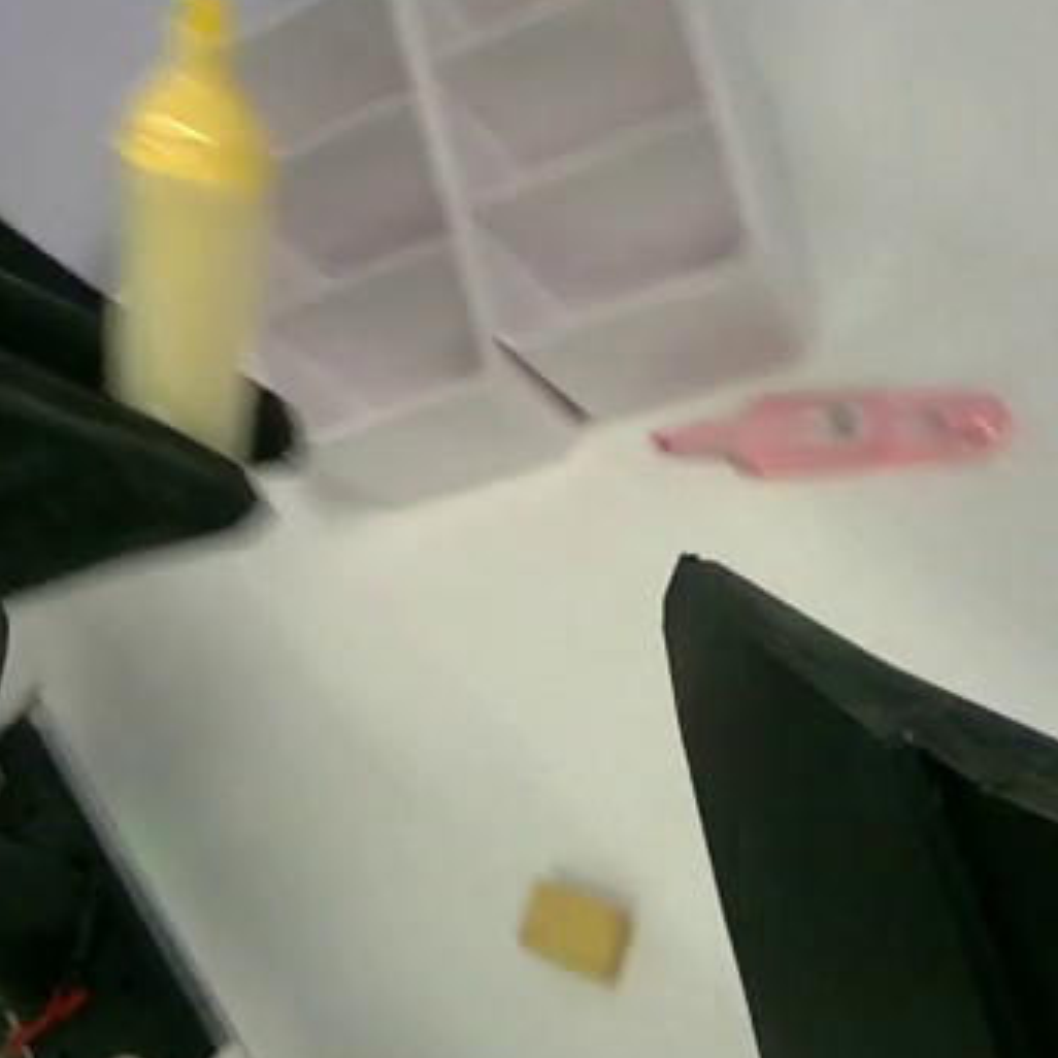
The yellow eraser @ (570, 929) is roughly 0.024 metres across.
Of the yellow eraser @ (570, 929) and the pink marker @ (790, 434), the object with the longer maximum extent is the pink marker.
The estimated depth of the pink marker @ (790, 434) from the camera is 0.407 metres.
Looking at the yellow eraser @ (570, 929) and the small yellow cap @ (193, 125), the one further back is the yellow eraser.
